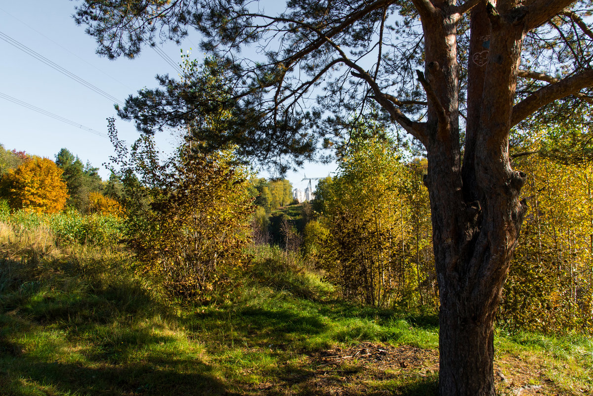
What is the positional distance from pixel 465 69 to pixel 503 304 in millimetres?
4054

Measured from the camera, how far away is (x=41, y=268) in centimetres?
511

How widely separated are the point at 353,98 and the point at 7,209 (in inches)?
879

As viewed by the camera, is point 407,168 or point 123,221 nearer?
point 123,221

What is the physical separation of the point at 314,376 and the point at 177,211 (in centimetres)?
349

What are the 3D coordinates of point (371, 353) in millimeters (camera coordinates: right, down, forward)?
(995, 2068, 3824)

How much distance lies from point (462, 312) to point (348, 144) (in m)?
3.45

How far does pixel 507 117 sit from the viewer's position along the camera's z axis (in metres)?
2.18

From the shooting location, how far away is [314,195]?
37531 mm

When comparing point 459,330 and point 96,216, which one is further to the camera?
point 96,216

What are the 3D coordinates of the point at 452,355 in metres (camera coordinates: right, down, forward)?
(1.26, 1.27, 2.32)

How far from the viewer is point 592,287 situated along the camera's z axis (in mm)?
5660

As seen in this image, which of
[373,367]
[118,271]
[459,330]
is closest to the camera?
[459,330]

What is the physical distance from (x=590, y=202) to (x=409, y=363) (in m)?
5.91

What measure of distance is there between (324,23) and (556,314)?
620cm

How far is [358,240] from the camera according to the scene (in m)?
6.57

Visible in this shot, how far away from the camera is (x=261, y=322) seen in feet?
16.7

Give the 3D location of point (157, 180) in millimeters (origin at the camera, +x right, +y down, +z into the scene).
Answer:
(-2564, -329, 5324)

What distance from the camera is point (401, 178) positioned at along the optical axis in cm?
776

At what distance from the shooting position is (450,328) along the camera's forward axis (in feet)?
7.66

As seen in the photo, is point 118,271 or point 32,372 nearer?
point 32,372

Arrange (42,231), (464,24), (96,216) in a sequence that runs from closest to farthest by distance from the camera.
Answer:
1. (464,24)
2. (42,231)
3. (96,216)

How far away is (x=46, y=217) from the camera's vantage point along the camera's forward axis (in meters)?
10.3
